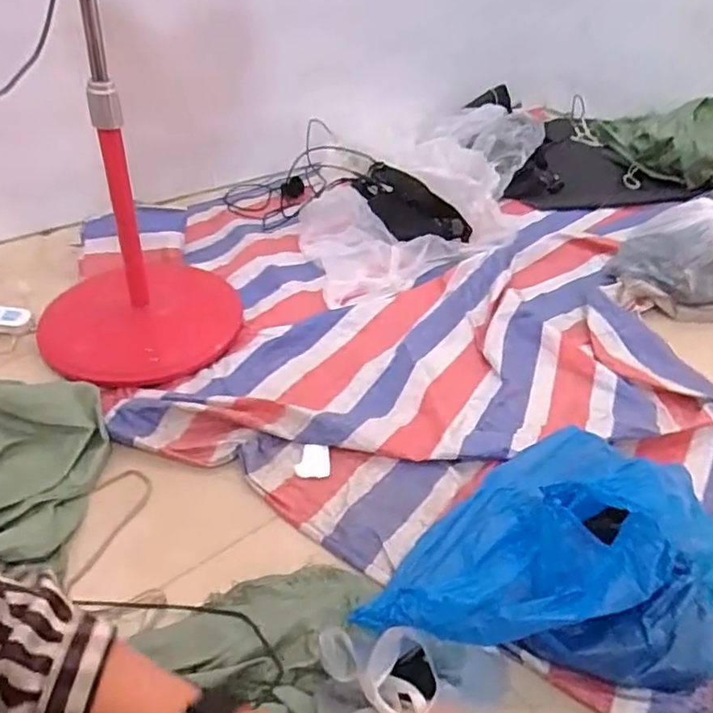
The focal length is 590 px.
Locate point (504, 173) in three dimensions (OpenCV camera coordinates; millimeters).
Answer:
(457, -563, 1806)

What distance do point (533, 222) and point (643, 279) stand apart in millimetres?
454

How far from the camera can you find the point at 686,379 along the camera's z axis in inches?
46.06

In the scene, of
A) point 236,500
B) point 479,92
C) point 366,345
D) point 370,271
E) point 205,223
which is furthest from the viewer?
point 479,92

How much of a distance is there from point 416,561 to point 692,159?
166.1 centimetres

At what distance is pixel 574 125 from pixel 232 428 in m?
1.773

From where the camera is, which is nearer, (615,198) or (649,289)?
(649,289)

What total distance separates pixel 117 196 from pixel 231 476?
559 mm

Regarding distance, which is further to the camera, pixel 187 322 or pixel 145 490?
pixel 187 322

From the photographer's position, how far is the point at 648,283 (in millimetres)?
1343

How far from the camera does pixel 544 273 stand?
4.803 feet

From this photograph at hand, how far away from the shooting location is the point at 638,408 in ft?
3.572

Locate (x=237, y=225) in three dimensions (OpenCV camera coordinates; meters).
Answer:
(-0.328, -0.360, 1.632)

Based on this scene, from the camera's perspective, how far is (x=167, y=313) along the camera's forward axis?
49.60 inches

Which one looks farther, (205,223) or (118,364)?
(205,223)

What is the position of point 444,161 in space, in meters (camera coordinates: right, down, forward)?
(0.240, -0.533, 1.605)

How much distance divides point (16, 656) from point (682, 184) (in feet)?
6.728

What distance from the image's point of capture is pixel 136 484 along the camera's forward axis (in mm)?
950

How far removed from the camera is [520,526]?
73.6 cm

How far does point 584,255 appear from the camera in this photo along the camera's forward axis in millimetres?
1552

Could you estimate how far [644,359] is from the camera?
121.2cm

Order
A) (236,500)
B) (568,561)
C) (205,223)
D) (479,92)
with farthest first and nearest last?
1. (479,92)
2. (205,223)
3. (236,500)
4. (568,561)

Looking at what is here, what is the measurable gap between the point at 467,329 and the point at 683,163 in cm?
108.5
